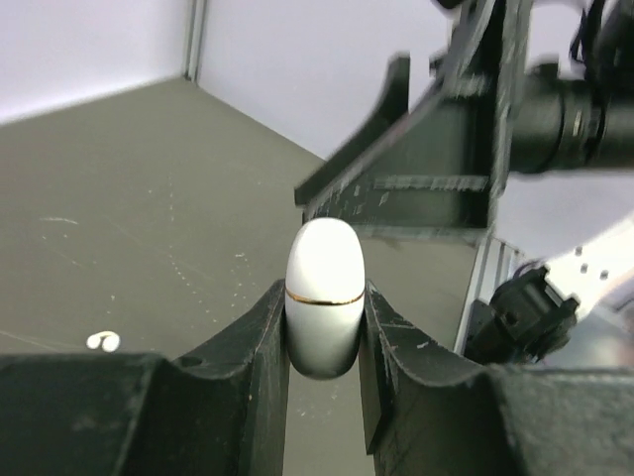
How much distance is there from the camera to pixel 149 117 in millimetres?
682

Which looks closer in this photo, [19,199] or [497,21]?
[497,21]

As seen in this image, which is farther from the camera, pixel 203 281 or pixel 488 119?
pixel 203 281

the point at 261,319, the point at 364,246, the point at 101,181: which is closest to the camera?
the point at 261,319

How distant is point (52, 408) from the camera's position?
3.2cm

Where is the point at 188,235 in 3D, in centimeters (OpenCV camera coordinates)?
(-17.9, -0.4, 51.8)

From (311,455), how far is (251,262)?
24.7cm

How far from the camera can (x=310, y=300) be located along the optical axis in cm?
10.2

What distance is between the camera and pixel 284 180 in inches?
26.67

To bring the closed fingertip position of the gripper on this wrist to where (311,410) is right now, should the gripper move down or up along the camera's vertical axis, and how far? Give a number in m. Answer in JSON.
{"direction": "down", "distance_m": 0.160}

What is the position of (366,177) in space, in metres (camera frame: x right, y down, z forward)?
(0.019, -0.027, 0.170)

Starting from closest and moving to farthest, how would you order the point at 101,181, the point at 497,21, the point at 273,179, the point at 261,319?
the point at 261,319 < the point at 497,21 < the point at 101,181 < the point at 273,179

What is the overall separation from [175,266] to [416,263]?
1.224 ft

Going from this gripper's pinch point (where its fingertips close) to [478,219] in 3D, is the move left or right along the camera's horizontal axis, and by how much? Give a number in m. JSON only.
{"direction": "right", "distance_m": 0.067}

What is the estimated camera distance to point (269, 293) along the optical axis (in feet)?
0.423

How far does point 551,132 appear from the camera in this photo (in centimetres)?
20.0

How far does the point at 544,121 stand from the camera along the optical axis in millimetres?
198

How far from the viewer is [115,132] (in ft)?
2.043

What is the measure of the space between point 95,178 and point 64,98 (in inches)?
8.51

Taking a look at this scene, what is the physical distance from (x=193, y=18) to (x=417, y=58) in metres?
0.472

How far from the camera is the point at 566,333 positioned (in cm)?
43.3

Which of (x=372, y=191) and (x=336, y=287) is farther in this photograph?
(x=372, y=191)

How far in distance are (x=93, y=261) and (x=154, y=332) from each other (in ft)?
0.388

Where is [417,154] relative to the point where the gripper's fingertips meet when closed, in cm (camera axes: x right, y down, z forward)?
(4.1, -5.6, 1.9)

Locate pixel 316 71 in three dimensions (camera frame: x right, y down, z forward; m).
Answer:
(-0.011, -0.330, 0.762)

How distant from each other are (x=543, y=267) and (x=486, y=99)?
13.96 inches

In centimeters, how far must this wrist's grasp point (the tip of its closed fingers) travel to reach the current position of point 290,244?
42.6
